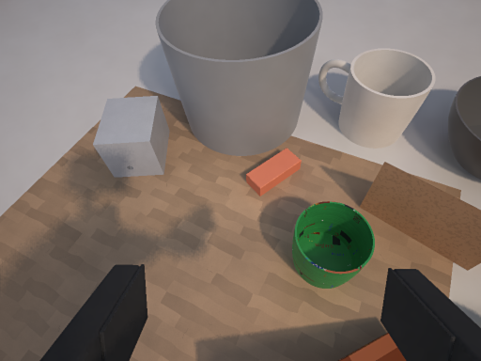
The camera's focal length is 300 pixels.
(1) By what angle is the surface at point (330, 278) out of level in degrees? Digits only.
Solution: 88
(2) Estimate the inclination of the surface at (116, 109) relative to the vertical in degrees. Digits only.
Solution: 90
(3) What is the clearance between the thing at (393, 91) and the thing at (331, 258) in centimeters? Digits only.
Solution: 12.7
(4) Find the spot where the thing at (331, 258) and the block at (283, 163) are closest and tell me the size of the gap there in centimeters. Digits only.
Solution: 6.4
